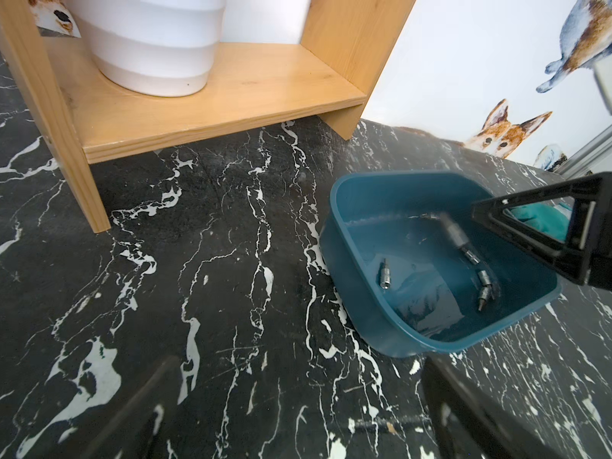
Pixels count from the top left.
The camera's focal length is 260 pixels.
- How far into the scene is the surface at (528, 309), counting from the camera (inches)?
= 9
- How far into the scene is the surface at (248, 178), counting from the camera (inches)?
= 12
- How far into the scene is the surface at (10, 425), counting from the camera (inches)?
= 5
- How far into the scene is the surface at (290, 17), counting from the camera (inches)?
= 15
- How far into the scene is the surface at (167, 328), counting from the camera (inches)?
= 7
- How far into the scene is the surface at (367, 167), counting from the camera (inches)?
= 16
